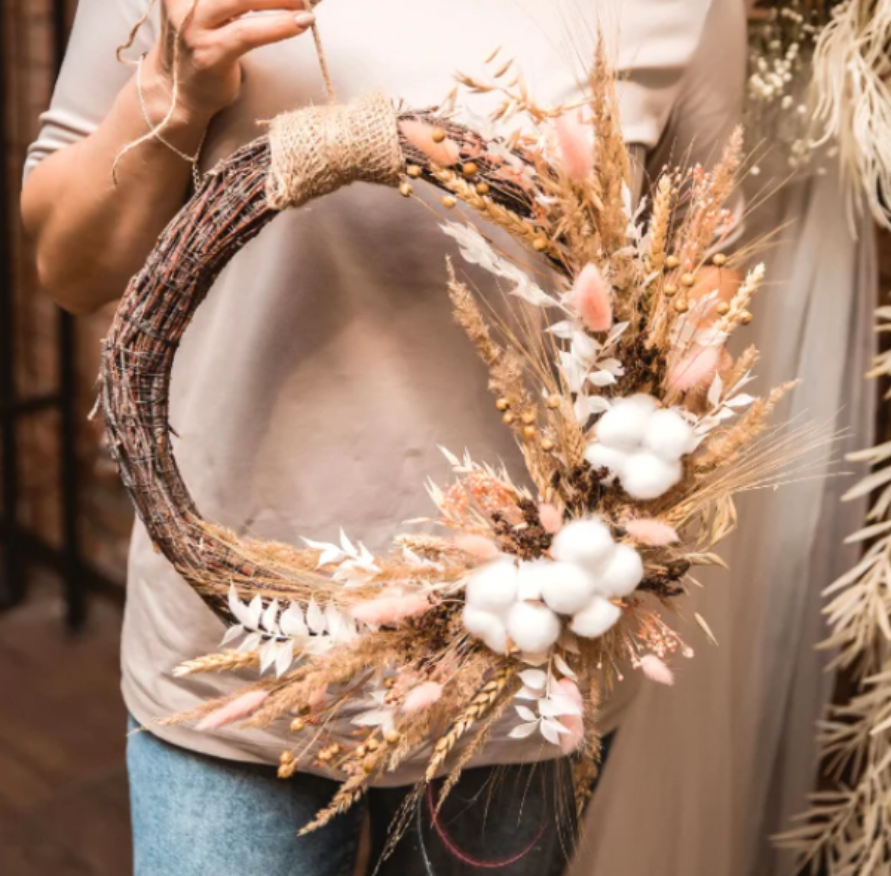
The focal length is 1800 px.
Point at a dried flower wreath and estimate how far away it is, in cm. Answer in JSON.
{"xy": [565, 404], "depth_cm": 118.6}
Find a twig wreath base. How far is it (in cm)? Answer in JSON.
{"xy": [184, 287], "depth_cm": 125.7}
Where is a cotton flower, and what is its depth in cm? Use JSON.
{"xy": [642, 446], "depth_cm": 117.3}
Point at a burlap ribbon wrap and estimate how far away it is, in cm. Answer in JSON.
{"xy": [333, 150], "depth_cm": 122.7}
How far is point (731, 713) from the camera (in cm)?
173.5
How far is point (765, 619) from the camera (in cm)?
174.7
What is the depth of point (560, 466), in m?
1.21
